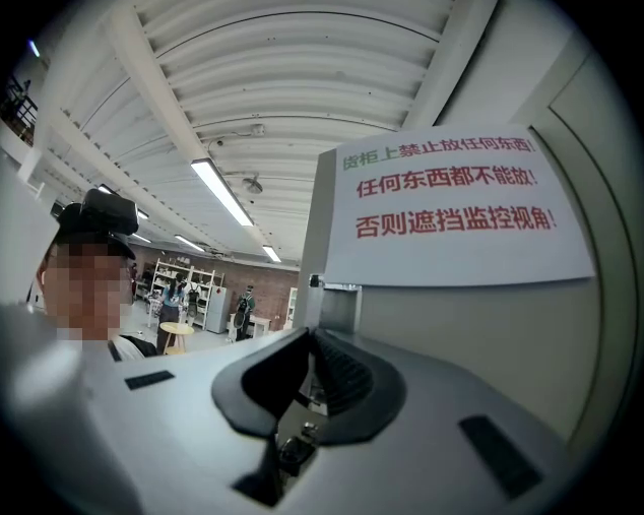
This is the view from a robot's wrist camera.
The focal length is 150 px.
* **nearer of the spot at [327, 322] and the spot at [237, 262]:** The spot at [327, 322]
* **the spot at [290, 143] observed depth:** 46.1 inches
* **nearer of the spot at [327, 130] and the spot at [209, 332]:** The spot at [327, 130]
